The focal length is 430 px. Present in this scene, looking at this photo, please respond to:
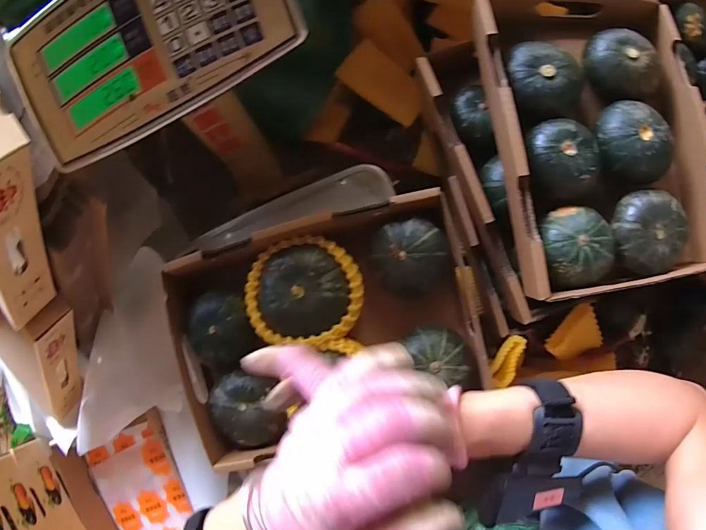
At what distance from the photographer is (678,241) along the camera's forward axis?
32.7cm

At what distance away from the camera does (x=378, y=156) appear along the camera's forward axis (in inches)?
23.86

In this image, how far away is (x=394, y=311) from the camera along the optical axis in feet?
1.43

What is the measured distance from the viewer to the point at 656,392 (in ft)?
0.74

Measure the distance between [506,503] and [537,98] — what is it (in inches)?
13.21

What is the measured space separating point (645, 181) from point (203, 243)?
0.49 m

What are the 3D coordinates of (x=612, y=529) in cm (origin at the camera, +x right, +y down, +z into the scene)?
(17.7, 18.6, 22.1)

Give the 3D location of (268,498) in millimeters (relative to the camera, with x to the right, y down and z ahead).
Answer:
(-54, 131, 219)

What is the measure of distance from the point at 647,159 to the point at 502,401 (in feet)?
0.90

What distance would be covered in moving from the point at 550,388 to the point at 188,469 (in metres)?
0.47

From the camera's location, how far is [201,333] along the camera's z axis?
42.3cm

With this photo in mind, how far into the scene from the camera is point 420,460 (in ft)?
0.59

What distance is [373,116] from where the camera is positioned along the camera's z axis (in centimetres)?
57.0

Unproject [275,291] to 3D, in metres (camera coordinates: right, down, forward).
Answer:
(-0.076, 0.025, 0.419)

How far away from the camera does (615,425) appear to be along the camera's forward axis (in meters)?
0.22

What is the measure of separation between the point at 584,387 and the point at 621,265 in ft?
0.57

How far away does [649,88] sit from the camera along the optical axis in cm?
33.5
